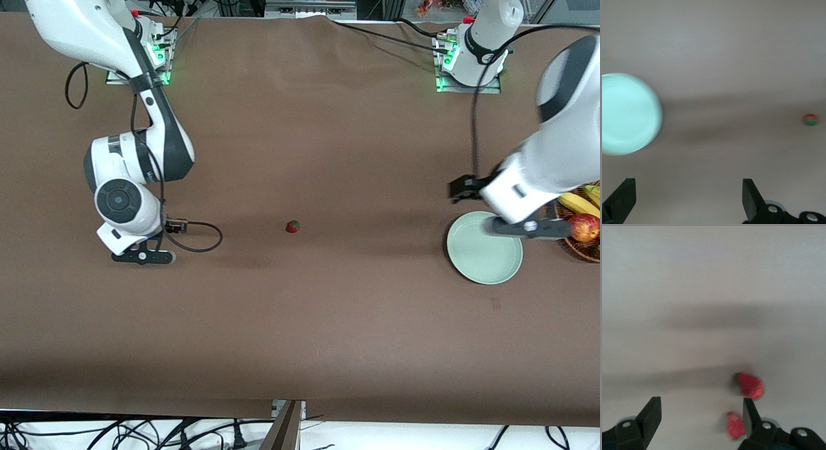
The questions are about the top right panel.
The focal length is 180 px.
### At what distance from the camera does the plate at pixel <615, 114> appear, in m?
0.436 metres.

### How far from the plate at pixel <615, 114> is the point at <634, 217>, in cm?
31.8 centimetres.

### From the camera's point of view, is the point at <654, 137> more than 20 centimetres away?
Yes.

